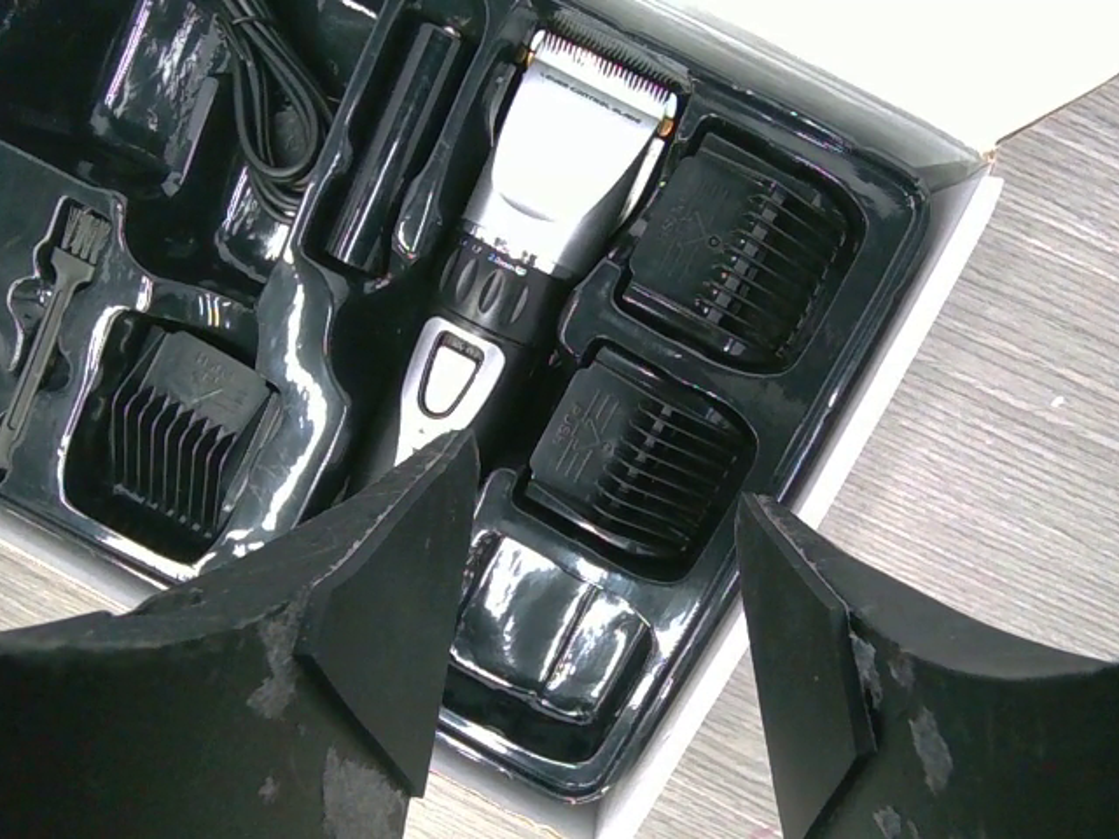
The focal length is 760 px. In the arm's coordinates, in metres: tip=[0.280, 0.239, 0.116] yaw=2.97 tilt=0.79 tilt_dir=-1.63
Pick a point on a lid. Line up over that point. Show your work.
Lid: pixel (976, 65)
Spot straight below the gripper: (623, 466)
Error right in the image ~ 0.077 m
Error up in the image ~ 0.093 m
Image right, in the arm's axes = (cos(yaw), sin(yaw)) = (cos(2.97), sin(2.97)) = (-0.985, 0.171)
Image up, in the arm's axes = (-sin(yaw), cos(yaw)) = (-0.171, -0.985)
Move = error right * image right + error up * image up = 0.077 * (-0.985, 0.171) + 0.093 * (-0.171, -0.985) = (-0.092, -0.078) m
New position = tip + move = (0.280, 0.239) + (-0.092, -0.078) = (0.188, 0.161) m
Distance to move = sqrt((-0.092)**2 + (-0.078)**2) = 0.121 m
Lined up before moving (within 0.02 m)? 0.121 >= 0.02, so no
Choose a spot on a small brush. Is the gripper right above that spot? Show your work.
Small brush: pixel (86, 226)
Spot straight below the gripper: (623, 466)
Error right in the image ~ -0.148 m
Error up in the image ~ 0.064 m
Image right, in the arm's axes = (cos(yaw), sin(yaw)) = (cos(2.97), sin(2.97)) = (-0.985, 0.171)
Image up, in the arm's axes = (-sin(yaw), cos(yaw)) = (-0.171, -0.985)
Move = error right * image right + error up * image up = -0.148 * (-0.985, 0.171) + 0.064 * (-0.171, -0.985) = (0.135, -0.088) m
New position = tip + move = (0.280, 0.239) + (0.135, -0.088) = (0.415, 0.151) m
Distance to move = sqrt(0.135**2 + (-0.088)**2) = 0.161 m
Lined up (within 0.02 m)? 0.161 >= 0.02, so no
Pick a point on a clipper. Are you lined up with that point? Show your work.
Clipper: pixel (590, 112)
Spot straight below the gripper: (623, 466)
Error right in the image ~ -0.011 m
Error up in the image ~ 0.093 m
Image right, in the arm's axes = (cos(yaw), sin(yaw)) = (cos(2.97), sin(2.97)) = (-0.985, 0.171)
Image up, in the arm's axes = (-sin(yaw), cos(yaw)) = (-0.171, -0.985)
Move = error right * image right + error up * image up = -0.011 * (-0.985, 0.171) + 0.093 * (-0.171, -0.985) = (-0.005, -0.093) m
New position = tip + move = (0.280, 0.239) + (-0.005, -0.093) = (0.275, 0.146) m
Distance to move = sqrt((-0.005)**2 + (-0.093)**2) = 0.093 m
Lined up (within 0.02 m)? 0.093 >= 0.02, so no
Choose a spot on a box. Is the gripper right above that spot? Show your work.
Box: pixel (1027, 53)
Spot straight below the gripper: (623, 466)
Error right in the image ~ 0.084 m
Error up in the image ~ 0.091 m
Image right, in the arm's axes = (cos(yaw), sin(yaw)) = (cos(2.97), sin(2.97)) = (-0.985, 0.171)
Image up, in the arm's axes = (-sin(yaw), cos(yaw)) = (-0.171, -0.985)
Move = error right * image right + error up * image up = 0.084 * (-0.985, 0.171) + 0.091 * (-0.171, -0.985) = (-0.098, -0.075) m
New position = tip + move = (0.280, 0.239) + (-0.098, -0.075) = (0.182, 0.164) m
Distance to move = sqrt((-0.098)**2 + (-0.075)**2) = 0.123 m
Lined up (within 0.02 m)? 0.123 >= 0.02, so no
